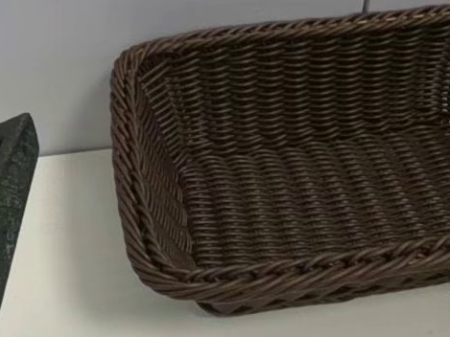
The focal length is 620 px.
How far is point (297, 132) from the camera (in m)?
0.478
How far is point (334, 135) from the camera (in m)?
0.483
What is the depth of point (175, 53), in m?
0.424
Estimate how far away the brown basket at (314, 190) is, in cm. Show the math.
Physical size ~ 18.7 cm
Edge pixels: (365, 15), (401, 288)
Apparent size = sqrt((401 - 365)**2 + (288 - 15)**2) = 275 px
Distance from the camera = focal length * physical size / apparent size = 620 * 18.7 / 275 = 42.2 cm
